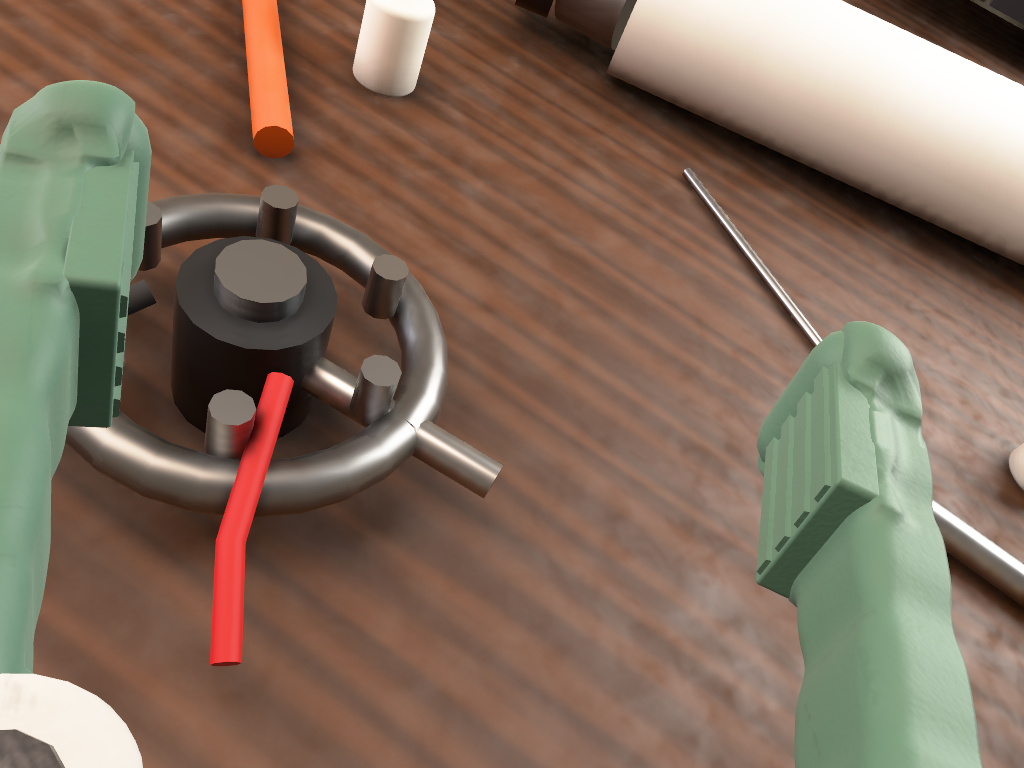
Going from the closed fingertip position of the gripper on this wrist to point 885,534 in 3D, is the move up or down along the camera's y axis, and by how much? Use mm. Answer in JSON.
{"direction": "down", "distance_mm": 33}

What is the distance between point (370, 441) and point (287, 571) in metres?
0.10

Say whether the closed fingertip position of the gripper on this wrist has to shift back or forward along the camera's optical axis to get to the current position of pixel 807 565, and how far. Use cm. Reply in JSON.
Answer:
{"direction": "back", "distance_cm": 2.0}

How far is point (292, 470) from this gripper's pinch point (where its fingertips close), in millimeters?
404

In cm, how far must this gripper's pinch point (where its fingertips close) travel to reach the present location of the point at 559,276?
68.9

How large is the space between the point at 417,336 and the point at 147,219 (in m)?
0.19

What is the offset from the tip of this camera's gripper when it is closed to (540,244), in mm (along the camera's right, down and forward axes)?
(31, -120, 703)

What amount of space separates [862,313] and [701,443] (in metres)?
0.32

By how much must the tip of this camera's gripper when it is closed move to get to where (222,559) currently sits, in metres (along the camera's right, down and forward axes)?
(-0.155, 0.110, 0.340)

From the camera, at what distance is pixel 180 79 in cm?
82.2

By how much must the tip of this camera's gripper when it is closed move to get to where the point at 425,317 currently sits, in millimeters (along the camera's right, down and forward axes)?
(-59, -33, 491)

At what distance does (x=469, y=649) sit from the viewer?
556 mm

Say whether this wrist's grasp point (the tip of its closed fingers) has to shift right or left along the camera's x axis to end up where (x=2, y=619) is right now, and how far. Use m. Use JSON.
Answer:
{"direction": "left", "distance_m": 0.033}

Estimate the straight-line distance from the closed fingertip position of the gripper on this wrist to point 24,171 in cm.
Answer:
6.4

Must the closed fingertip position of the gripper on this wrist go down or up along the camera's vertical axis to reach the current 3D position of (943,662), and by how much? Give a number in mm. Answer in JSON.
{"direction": "down", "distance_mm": 44}

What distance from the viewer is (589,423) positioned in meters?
0.71

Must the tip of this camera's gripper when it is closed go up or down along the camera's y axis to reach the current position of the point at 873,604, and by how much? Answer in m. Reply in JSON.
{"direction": "down", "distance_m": 0.039}

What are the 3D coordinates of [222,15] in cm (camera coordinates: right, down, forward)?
(-30.3, -38.5, 90.9)

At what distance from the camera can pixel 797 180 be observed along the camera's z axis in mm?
1079

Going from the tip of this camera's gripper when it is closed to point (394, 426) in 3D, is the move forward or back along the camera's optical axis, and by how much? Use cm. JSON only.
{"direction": "forward", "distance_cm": 42.2}
